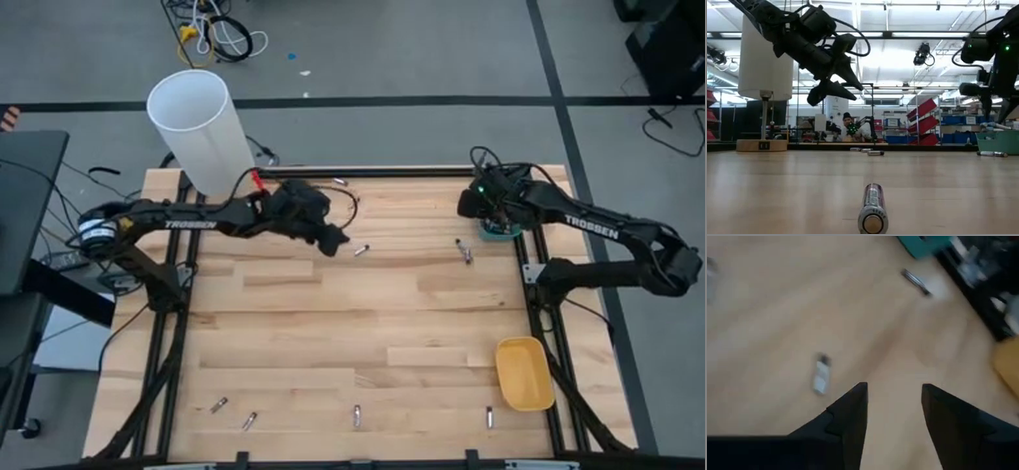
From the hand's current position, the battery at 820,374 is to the left.
